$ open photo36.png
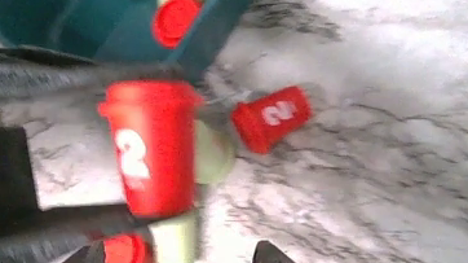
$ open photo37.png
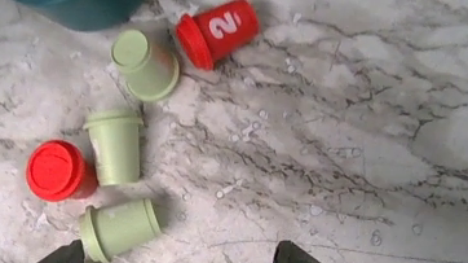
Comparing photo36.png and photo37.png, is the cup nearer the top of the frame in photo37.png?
yes

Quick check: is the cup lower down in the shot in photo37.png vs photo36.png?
no

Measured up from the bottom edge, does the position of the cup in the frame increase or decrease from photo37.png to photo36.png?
decrease

